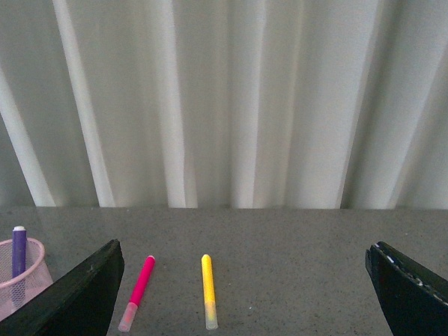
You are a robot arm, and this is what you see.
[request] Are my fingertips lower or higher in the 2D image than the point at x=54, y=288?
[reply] The fingertips are higher in the 2D image.
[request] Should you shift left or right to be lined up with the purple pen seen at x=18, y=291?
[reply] Relative to the gripper, the purple pen seen at x=18, y=291 is on the left.
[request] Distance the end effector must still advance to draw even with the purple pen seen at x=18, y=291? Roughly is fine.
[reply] The gripper's remaining advance to be level with the purple pen seen at x=18, y=291 is 16cm.
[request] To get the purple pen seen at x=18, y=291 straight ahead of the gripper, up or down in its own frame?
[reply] In gripper coordinates, pointing straight at the purple pen seen at x=18, y=291 requires the gripper to move down.
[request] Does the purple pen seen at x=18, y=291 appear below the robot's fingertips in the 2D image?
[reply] Yes.
